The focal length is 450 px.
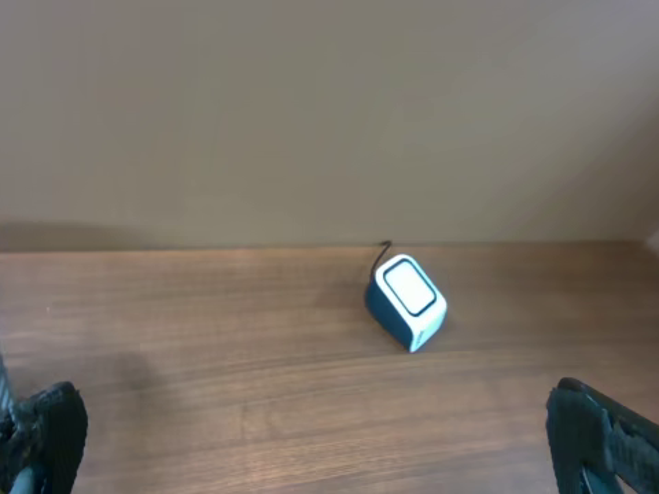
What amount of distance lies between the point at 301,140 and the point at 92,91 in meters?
0.27

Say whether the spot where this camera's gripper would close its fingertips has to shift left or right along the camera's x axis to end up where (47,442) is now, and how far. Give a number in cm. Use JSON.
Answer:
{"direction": "left", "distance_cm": 4.7}

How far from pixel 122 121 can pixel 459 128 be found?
47.5 cm

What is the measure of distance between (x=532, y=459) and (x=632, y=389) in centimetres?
24.8

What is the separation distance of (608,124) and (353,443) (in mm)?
646

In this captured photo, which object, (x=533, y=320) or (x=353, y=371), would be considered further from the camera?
(x=533, y=320)

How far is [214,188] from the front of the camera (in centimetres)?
66.4

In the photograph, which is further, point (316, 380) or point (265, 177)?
point (265, 177)

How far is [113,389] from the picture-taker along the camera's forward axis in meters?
0.55

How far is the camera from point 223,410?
1.838ft

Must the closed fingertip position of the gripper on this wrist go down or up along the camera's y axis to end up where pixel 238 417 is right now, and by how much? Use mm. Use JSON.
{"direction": "down", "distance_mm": 182}

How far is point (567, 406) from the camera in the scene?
3.31 inches

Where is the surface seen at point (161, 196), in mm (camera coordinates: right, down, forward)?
(-250, -74, 653)

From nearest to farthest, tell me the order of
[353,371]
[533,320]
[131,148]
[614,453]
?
[614,453], [131,148], [353,371], [533,320]

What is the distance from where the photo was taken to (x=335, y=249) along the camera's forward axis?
2.646 feet

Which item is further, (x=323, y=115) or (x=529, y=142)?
(x=529, y=142)

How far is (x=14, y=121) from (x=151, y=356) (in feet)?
1.11

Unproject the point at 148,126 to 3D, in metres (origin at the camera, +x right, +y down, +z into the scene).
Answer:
(-0.234, -0.156, 0.568)

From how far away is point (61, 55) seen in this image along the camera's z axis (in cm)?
48.3

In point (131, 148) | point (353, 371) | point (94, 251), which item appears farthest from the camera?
point (94, 251)

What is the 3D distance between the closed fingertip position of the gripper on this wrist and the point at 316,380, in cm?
54.2

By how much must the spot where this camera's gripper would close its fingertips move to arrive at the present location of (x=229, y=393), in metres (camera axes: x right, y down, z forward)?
(-0.127, 0.157, 0.483)

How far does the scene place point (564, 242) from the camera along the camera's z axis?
0.95 meters

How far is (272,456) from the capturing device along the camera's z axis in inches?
20.99

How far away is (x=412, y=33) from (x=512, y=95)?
198 millimetres

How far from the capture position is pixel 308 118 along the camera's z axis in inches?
24.06

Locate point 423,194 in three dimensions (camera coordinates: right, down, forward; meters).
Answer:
(0.160, -0.091, 0.769)
